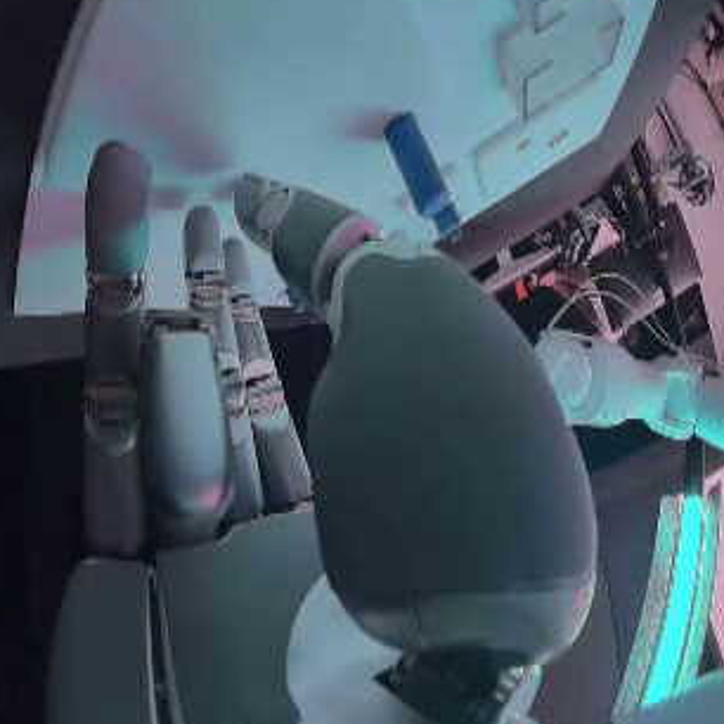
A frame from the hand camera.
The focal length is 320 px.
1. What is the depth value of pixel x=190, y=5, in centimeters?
~5.5 cm.
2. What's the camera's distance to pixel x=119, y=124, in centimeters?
~7.2 cm.
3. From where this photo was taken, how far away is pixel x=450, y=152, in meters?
~0.201 m.
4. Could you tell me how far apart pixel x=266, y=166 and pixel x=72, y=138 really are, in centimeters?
~8.6 cm.
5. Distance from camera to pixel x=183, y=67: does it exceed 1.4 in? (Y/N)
Y.
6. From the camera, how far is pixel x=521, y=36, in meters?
~0.116 m.
